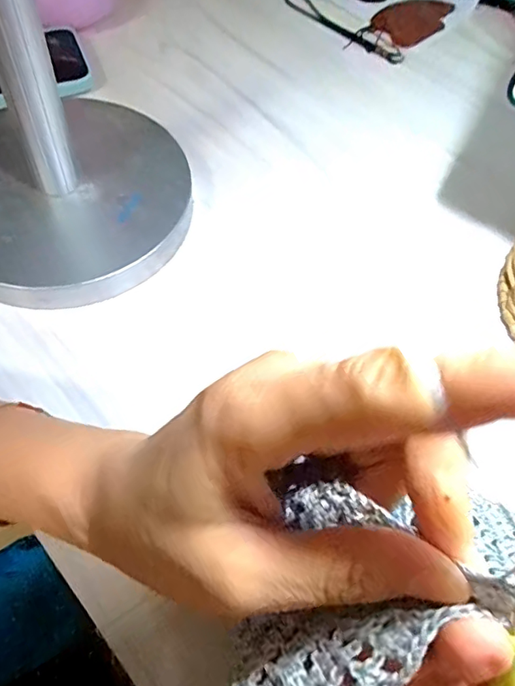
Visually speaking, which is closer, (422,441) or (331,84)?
(422,441)

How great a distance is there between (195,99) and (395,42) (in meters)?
0.21

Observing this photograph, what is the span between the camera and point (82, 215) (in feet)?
1.09

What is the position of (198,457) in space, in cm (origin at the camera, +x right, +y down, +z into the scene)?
(-1.4, 2.7, 12.2)

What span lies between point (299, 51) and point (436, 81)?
5.02 inches

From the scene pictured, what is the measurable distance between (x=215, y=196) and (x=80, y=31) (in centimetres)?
23.0

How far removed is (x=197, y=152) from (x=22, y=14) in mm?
169

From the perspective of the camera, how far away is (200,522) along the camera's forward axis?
0.411 feet

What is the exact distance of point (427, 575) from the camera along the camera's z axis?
117 mm

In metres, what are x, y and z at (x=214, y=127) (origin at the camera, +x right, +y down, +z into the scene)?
(-0.036, -0.176, 0.430)

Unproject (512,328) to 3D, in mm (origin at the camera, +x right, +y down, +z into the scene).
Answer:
(160, -9, 333)

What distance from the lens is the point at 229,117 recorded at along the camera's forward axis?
43.9 cm

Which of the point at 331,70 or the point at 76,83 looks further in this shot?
the point at 331,70

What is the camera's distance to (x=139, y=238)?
1.068 feet

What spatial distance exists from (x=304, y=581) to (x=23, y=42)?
286 millimetres

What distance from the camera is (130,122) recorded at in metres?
0.38

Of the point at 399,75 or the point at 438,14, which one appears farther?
the point at 438,14

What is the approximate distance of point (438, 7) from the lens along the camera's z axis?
1.798 feet

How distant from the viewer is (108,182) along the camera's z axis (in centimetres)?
34.7

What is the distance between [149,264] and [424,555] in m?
0.26

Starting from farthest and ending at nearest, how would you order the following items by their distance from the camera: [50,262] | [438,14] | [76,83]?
[438,14] → [76,83] → [50,262]

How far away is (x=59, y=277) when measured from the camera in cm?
30.6

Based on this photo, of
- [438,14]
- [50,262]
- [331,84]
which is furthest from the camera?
[438,14]
